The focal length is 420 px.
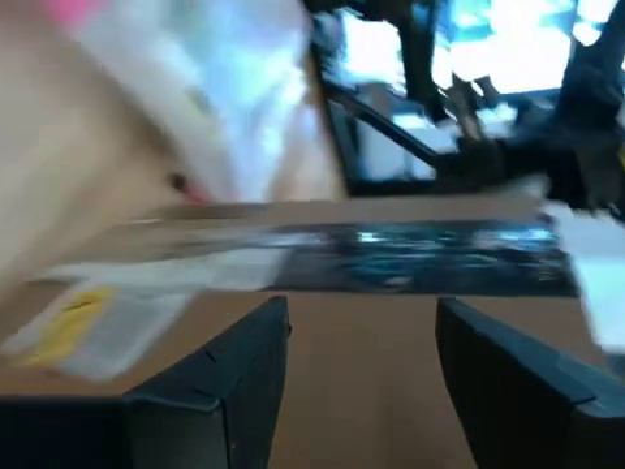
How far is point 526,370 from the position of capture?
0.063 metres

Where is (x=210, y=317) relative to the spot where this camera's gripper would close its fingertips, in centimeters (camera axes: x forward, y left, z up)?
(7.5, 5.5, -1.6)

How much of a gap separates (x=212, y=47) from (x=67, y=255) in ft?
0.701

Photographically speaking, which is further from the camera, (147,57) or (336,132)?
(336,132)

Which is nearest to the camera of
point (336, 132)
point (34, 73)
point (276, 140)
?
point (34, 73)

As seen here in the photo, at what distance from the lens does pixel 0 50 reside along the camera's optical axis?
0.219 m

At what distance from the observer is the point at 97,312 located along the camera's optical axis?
7.87 inches

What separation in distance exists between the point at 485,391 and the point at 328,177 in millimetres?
685

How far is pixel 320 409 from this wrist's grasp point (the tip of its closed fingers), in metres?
0.044

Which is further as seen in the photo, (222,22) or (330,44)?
(330,44)

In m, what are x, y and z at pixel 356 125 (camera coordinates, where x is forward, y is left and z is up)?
(0.782, -0.081, 0.201)

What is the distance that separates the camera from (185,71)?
0.320m

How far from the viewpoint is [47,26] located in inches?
9.51

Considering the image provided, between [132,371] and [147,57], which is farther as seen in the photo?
[147,57]

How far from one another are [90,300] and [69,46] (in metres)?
0.158

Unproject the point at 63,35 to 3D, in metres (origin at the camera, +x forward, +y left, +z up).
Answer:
(0.250, 0.149, 0.118)

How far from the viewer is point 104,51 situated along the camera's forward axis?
0.256 meters

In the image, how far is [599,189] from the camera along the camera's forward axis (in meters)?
0.431

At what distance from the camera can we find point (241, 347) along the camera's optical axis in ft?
0.238

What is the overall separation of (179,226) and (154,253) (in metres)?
0.040

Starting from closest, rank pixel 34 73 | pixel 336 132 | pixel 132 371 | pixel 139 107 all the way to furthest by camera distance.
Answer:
pixel 132 371
pixel 34 73
pixel 139 107
pixel 336 132

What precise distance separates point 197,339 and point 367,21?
2.030 ft

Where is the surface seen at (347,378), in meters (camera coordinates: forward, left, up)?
(0.143, -0.012, -0.049)

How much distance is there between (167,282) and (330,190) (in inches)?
22.01

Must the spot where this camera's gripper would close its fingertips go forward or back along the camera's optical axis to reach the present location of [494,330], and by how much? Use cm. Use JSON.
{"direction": "back", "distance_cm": 3.0}

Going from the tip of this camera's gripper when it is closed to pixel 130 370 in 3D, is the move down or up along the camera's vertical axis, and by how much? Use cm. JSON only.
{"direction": "down", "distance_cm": 3.2}

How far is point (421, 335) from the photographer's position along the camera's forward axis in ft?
0.517
